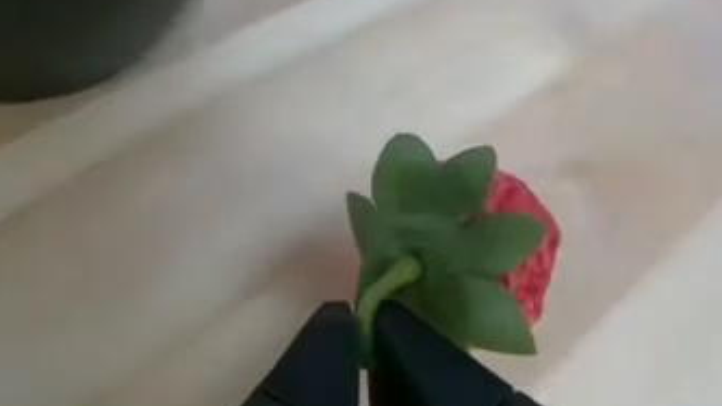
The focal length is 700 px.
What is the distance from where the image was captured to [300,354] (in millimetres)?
85

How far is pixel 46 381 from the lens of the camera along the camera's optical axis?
11.3cm

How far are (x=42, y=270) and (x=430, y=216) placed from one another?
0.07 meters

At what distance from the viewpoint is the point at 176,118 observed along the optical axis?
5.57 inches

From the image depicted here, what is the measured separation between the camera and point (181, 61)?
0.15 meters

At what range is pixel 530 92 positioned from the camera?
189mm

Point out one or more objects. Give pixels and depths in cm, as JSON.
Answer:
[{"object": "small red strawberry", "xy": [517, 257], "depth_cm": 12.4}]

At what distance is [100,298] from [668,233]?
0.14 meters

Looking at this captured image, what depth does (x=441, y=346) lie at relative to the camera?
3.58 inches

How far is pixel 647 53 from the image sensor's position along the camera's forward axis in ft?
0.71

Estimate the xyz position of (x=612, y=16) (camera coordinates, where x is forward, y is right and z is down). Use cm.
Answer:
(21.5, 7.3, -5.4)

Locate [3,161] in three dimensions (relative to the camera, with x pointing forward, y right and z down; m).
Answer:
(0.123, -0.066, -0.008)

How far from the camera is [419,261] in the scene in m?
0.12

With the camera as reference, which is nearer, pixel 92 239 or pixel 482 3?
pixel 92 239

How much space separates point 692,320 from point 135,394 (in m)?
0.14

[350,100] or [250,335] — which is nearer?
[250,335]

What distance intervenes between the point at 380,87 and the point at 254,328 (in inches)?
2.64

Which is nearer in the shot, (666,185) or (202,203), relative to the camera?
(202,203)
